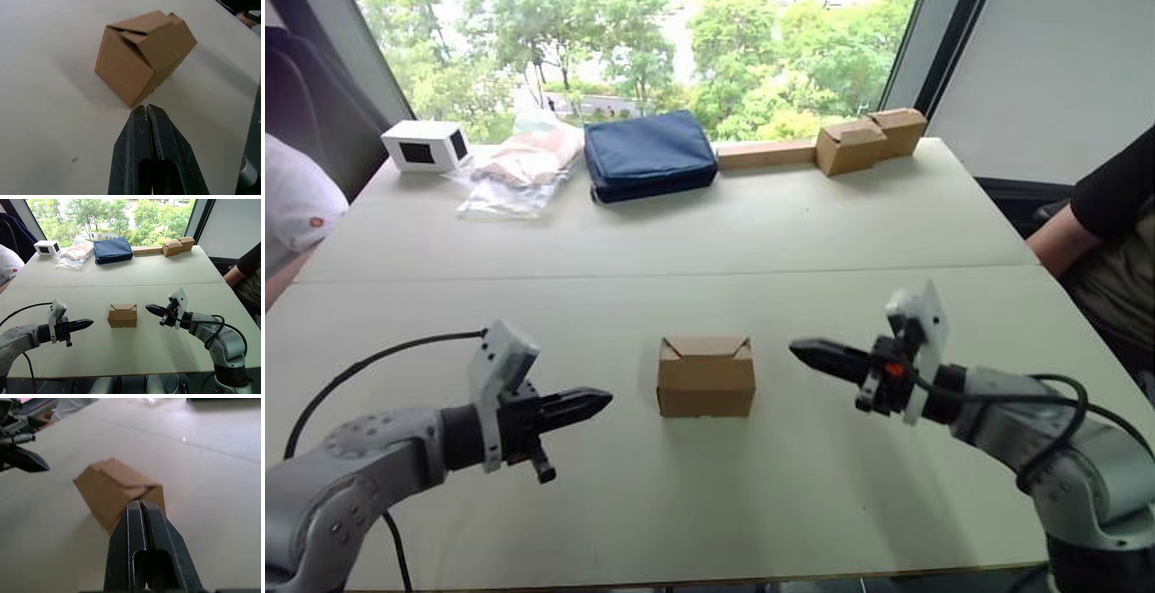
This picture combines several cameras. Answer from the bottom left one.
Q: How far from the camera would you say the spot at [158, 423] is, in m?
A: about 0.43 m
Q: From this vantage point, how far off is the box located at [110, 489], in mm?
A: about 174 mm
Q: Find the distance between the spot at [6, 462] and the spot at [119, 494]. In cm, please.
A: about 20 cm
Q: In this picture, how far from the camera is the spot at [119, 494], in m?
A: about 0.16 m
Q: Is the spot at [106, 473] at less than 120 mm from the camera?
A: no
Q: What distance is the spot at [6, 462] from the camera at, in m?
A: about 0.23 m
